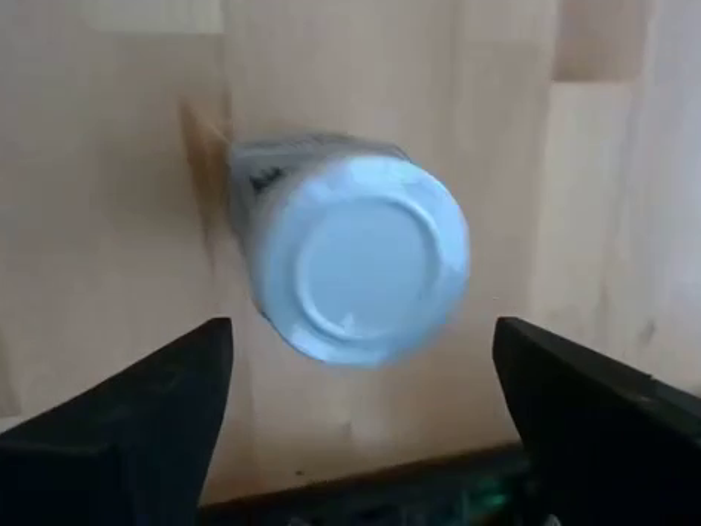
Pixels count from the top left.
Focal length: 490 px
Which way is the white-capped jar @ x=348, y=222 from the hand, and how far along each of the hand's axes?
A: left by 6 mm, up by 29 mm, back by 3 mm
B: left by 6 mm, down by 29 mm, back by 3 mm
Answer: A: left by 6 mm, up by 29 mm, back by 3 mm
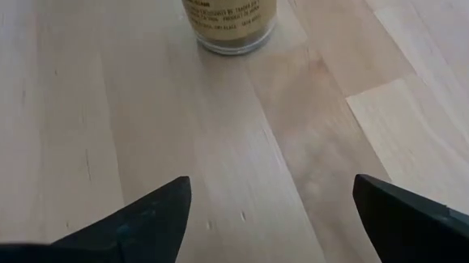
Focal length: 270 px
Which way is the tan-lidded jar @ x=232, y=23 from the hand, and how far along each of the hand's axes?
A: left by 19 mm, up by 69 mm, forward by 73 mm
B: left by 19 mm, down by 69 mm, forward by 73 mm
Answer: A: left by 19 mm, up by 69 mm, forward by 73 mm
